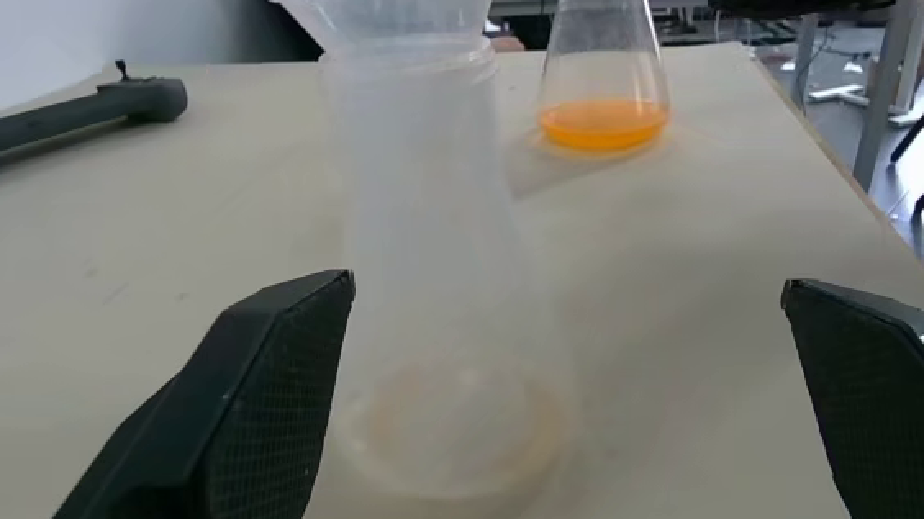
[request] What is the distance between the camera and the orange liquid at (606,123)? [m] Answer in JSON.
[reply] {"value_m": 0.431}
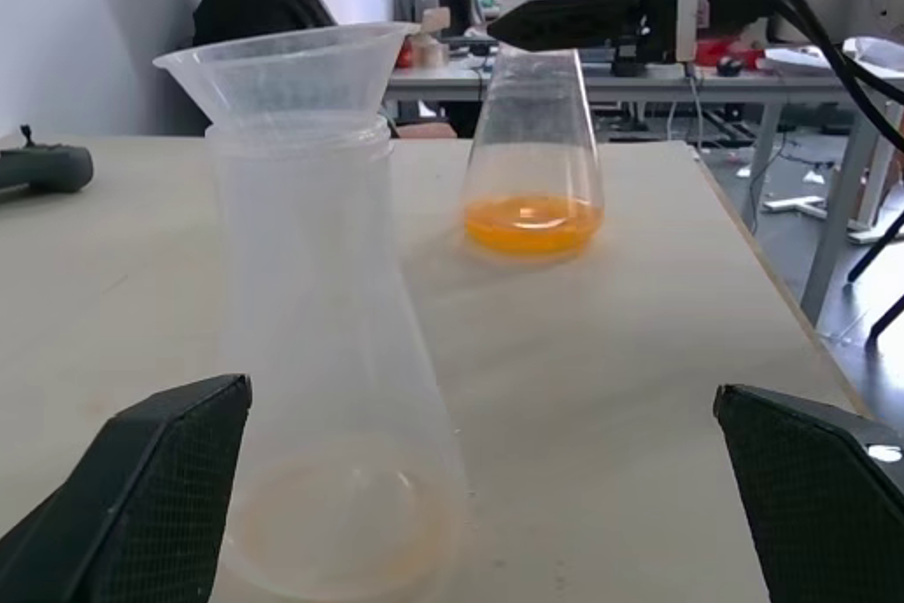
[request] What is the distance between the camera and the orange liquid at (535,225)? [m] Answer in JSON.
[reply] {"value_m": 0.424}
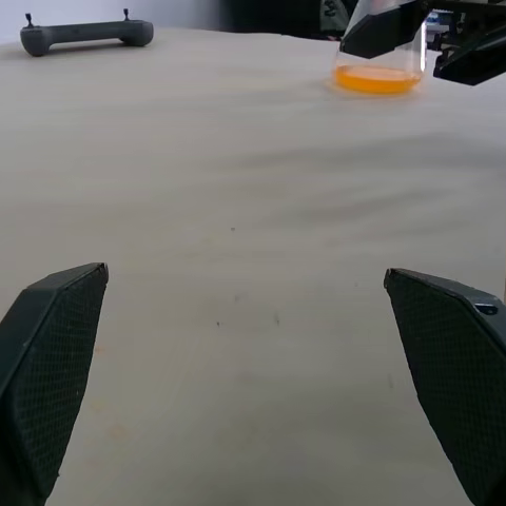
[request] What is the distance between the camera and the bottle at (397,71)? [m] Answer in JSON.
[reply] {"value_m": 0.408}
